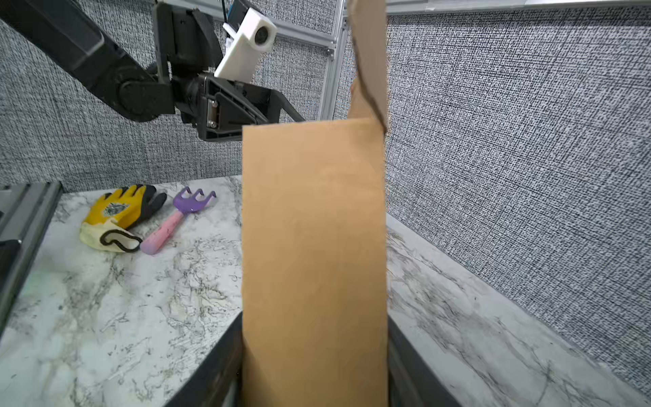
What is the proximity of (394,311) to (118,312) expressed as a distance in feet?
1.326

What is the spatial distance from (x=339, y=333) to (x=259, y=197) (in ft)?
0.167

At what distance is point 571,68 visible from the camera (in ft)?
1.241

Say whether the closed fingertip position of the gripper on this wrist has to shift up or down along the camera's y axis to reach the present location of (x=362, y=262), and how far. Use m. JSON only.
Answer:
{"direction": "up", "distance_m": 0.029}

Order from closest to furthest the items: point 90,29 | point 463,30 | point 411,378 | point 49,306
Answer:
point 411,378
point 90,29
point 49,306
point 463,30

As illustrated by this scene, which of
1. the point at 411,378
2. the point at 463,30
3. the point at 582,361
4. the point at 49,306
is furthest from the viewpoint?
the point at 463,30

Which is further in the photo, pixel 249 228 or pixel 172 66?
pixel 172 66

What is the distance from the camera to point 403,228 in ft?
1.976

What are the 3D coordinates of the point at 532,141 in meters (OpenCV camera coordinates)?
(0.410, -0.094, 0.430)

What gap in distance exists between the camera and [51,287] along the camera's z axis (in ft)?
1.040

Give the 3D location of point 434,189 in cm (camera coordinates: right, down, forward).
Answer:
(30.6, -1.2, 58.9)

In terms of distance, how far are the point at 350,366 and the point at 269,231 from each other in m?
0.050

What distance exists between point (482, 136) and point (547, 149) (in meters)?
0.108

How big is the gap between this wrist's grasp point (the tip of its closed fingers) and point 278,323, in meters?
0.023

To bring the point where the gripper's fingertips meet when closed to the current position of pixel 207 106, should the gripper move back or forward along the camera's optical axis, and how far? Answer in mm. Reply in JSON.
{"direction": "forward", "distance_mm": 152}

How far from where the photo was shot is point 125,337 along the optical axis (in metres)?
0.281

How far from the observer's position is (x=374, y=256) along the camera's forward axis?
7.7 centimetres

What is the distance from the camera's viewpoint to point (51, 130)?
19.16 inches

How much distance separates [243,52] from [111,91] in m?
0.162

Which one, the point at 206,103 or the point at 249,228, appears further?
the point at 206,103

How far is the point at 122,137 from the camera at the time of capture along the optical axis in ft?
1.842

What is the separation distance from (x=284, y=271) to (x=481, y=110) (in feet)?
1.908

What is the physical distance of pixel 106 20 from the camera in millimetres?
470

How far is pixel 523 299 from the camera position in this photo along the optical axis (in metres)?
0.459

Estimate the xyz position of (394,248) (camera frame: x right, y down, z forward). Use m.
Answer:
(0.180, 0.116, 0.524)

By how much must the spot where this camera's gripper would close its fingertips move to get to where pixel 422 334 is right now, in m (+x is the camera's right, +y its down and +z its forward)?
(0.167, 0.153, 0.260)

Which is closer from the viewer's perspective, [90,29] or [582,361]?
[90,29]
